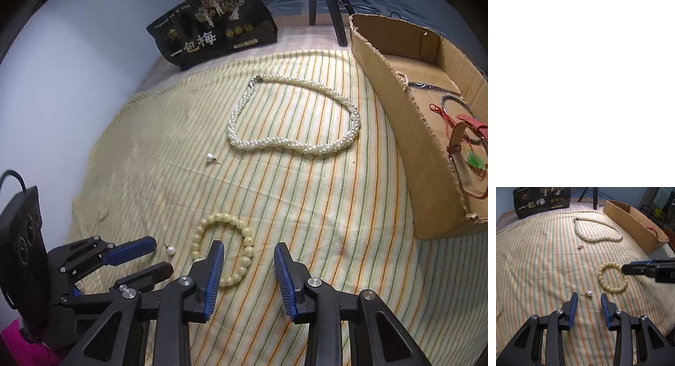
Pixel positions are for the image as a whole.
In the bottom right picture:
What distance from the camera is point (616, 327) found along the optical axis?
66mm

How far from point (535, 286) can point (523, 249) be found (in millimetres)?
98

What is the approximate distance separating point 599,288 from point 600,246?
0.10 meters

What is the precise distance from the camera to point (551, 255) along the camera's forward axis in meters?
0.16

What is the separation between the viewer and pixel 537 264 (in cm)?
14.4

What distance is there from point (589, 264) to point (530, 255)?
0.404 ft

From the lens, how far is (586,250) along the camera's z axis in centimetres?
17.3

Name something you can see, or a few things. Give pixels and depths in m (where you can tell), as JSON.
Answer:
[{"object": "open cardboard box", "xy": [637, 224], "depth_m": 0.179}, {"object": "twisted pearl necklace", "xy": [598, 238]}, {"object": "black printed bag", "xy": [541, 201]}, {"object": "yellow bead bracelet", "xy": [610, 289]}, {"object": "pearl earring", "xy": [590, 293], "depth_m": 0.136}, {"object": "dark tripod leg", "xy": [595, 197]}]

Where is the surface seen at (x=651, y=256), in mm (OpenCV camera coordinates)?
(207, -60, 208)

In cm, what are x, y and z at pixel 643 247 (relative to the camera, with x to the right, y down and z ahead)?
(17.2, -8.4, 20.5)

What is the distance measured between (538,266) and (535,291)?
0.150 ft

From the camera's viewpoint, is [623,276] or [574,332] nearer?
[574,332]

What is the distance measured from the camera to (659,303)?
14.4 centimetres

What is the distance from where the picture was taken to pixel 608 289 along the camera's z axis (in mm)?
144

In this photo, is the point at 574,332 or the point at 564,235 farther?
the point at 564,235

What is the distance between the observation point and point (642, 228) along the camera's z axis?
0.564ft

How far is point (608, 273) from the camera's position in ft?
0.52

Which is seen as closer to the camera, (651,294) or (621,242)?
(651,294)
